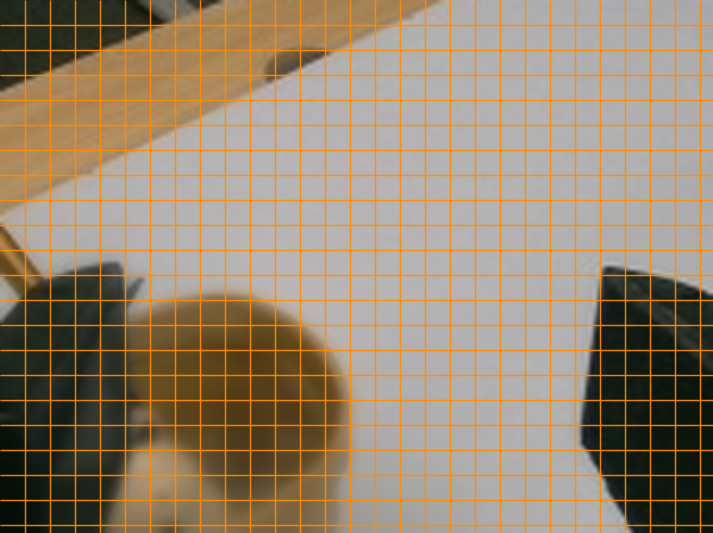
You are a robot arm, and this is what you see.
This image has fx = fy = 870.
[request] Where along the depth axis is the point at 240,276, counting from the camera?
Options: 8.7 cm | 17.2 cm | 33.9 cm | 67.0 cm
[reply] 33.9 cm
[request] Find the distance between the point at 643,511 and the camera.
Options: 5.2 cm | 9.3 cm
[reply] 9.3 cm
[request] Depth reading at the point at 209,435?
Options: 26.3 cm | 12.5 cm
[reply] 26.3 cm
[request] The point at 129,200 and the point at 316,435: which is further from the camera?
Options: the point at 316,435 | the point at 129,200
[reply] the point at 129,200
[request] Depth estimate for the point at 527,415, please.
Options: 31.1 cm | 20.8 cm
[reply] 31.1 cm
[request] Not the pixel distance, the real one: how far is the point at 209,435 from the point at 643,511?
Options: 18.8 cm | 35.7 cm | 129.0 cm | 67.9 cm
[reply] 18.8 cm
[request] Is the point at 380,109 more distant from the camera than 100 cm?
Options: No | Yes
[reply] No
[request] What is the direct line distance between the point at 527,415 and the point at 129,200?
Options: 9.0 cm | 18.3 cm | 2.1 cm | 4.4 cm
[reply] 18.3 cm
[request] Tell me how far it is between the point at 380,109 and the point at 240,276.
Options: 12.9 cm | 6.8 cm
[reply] 12.9 cm
